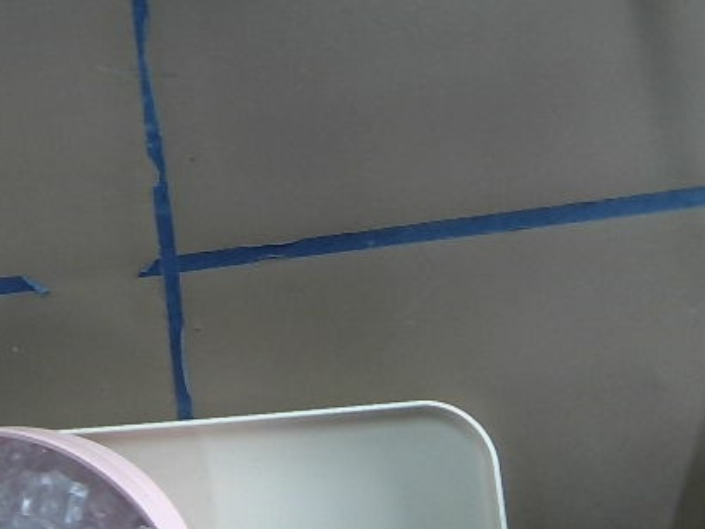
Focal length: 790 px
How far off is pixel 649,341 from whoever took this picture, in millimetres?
Depth: 420 mm.
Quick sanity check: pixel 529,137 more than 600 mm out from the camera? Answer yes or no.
no
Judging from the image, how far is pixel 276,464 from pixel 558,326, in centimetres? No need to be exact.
17 cm or so.
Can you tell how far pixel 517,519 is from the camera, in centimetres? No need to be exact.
Somewhere near 43 cm.
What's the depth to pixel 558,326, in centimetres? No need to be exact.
About 42 cm.
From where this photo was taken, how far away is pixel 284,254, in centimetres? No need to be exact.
That's 44 cm.
